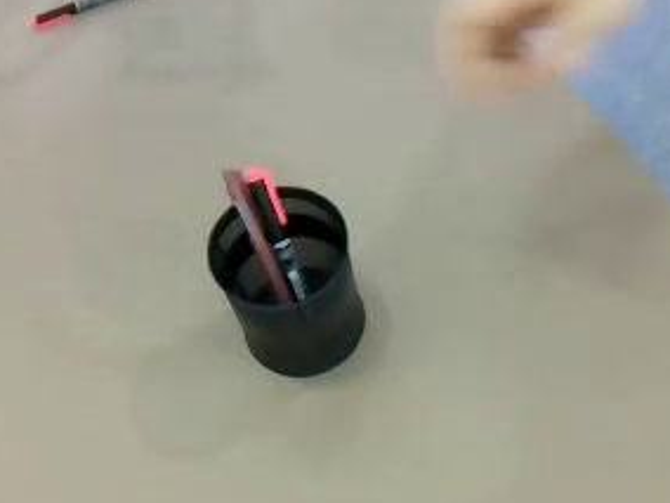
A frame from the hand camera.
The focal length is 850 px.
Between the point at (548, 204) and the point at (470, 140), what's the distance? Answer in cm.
7.9 centimeters

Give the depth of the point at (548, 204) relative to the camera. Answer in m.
0.599 meters

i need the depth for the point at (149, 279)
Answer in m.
0.607 meters

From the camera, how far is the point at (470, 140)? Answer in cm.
63.6 centimeters

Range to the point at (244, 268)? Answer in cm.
53.4 centimeters

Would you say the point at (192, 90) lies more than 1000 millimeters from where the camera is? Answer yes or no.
no

